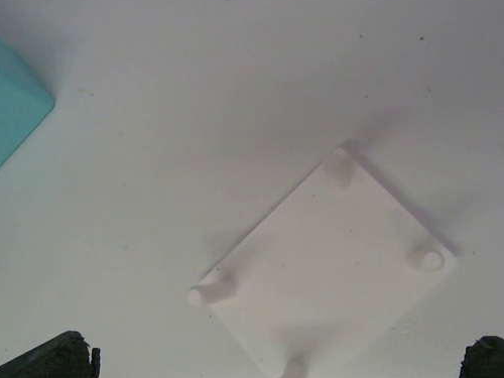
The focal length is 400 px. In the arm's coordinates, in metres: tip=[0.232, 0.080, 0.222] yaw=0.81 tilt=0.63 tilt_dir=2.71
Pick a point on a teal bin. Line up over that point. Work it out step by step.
Teal bin: pixel (3, 112)
Spot straight below the gripper: (336, 300)
Offset right in the picture ≈ -0.282 m
Offset up in the picture ≈ 0.161 m
Picture right, in the arm's axes = (cos(yaw), sin(yaw)) = (cos(0.81), sin(0.81)) = (0.689, 0.724)
Picture up, in the arm's axes = (-sin(yaw), cos(yaw)) = (-0.724, 0.689)
Move = offset right × picture right + offset up × picture up = -0.282 × (0.689, 0.724) + 0.161 × (-0.724, 0.689) = (-0.311, -0.093) m
Target = tip + move = (0.232, 0.080) + (-0.311, -0.093) = (-0.079, -0.013) m
Length of the move = √((-0.311)² + (-0.093)²) = 0.325 m
Already lined up (within 0.02 m)? 0.325 ≥ 0.02, so no
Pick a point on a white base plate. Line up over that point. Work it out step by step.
White base plate: pixel (324, 276)
Spot straight below the gripper: (336, 300)
Offset right in the picture ≈ -0.009 m
Offset up in the picture ≈ 0.018 m
Picture right, in the arm's axes = (cos(yaw), sin(yaw)) = (cos(0.81), sin(0.81)) = (0.689, 0.724)
Picture up, in the arm's axes = (-sin(yaw), cos(yaw)) = (-0.724, 0.689)
Move = offset right × picture right + offset up × picture up = -0.009 × (0.689, 0.724) + 0.018 × (-0.724, 0.689) = (-0.019, 0.006) m
Target = tip + move = (0.232, 0.080) + (-0.019, 0.006) = (0.213, 0.086) m
Length of the move = √((-0.019)² + 0.006²) = 0.01992 m
Already lined up (within 0.02 m)? 0.01992 < 0.02, so yes
